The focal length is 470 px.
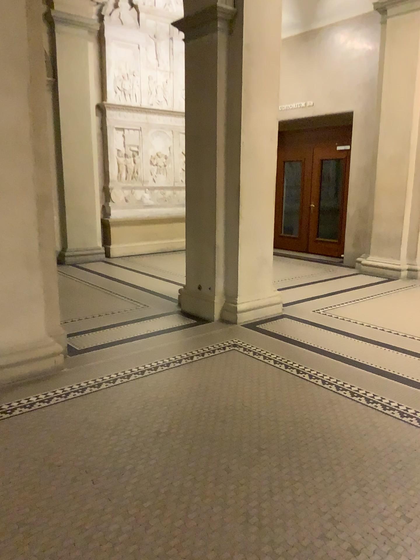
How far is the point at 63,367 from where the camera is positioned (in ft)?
12.3

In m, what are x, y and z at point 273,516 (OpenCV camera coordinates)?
(0.29, 1.11, 2.12)

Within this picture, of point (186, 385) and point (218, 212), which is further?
point (218, 212)

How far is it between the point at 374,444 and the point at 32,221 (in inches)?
112

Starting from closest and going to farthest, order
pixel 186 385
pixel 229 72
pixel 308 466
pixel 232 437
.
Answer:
pixel 308 466 < pixel 232 437 < pixel 186 385 < pixel 229 72

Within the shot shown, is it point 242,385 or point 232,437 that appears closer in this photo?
point 232,437

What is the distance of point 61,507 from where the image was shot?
2170 millimetres

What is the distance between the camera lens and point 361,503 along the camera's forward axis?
2.21 metres

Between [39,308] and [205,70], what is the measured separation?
2.84 metres

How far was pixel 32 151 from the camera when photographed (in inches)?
137

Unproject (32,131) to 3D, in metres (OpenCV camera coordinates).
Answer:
(-1.32, -1.07, 3.48)

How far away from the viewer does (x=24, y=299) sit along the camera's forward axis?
3625 mm

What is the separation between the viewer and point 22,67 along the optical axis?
3404 mm

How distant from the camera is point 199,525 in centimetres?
207

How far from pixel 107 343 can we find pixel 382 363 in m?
2.43

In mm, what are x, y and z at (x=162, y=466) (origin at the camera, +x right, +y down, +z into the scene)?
(-253, 1027, 2490)

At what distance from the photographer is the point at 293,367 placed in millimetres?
3820

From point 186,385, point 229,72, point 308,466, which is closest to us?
point 308,466

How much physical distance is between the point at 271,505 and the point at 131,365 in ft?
6.23

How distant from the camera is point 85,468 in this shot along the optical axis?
2.46 m

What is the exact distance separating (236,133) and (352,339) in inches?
92.8

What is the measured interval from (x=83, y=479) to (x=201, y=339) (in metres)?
2.19

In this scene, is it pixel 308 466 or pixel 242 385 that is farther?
pixel 242 385
